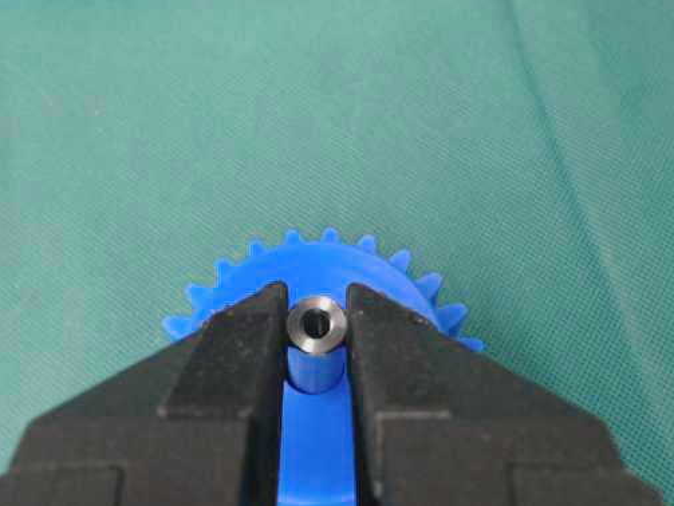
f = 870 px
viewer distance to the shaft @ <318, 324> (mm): 149
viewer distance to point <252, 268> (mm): 199
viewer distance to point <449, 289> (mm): 242
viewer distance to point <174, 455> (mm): 85
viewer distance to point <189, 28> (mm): 282
